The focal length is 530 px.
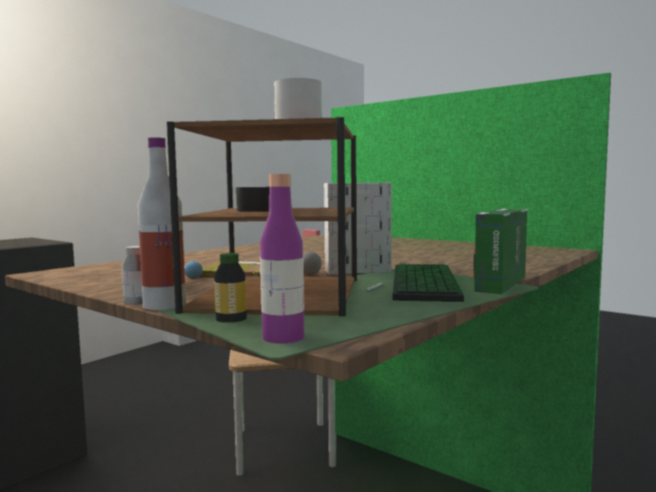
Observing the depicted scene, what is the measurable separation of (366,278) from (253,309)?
0.391 metres

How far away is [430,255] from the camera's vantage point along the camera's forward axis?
1.605 meters

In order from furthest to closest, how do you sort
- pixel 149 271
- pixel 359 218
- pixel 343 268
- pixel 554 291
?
pixel 554 291
pixel 359 218
pixel 149 271
pixel 343 268

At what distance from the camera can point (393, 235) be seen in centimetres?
216.1

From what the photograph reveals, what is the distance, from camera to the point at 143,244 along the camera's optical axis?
0.924m

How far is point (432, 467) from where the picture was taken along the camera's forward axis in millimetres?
2150

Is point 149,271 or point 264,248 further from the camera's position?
point 149,271

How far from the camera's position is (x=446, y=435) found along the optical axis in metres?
2.094

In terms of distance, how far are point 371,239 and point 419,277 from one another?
0.197m

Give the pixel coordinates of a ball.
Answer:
(193,270)

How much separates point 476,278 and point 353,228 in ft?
0.946

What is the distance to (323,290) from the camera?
3.407ft

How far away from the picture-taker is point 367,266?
1282mm

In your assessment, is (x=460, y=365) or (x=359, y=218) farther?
(x=460, y=365)

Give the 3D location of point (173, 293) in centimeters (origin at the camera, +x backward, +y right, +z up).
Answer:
(-93.6, -27.5, -8.5)

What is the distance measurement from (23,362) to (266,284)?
1795 mm

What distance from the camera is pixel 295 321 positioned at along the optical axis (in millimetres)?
726

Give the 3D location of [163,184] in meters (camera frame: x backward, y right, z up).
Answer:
(-0.923, -0.288, 0.108)

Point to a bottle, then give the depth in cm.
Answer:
(158, 234), 91.4 cm
